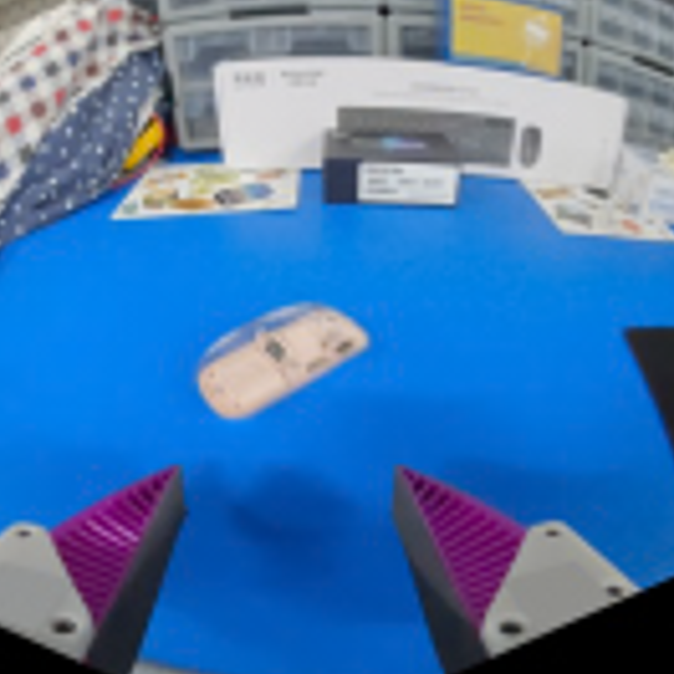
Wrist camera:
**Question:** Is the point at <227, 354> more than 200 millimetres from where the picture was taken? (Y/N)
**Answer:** Y.

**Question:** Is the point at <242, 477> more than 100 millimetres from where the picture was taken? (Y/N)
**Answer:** Y.

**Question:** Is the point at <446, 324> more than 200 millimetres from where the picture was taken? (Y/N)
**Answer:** Y.

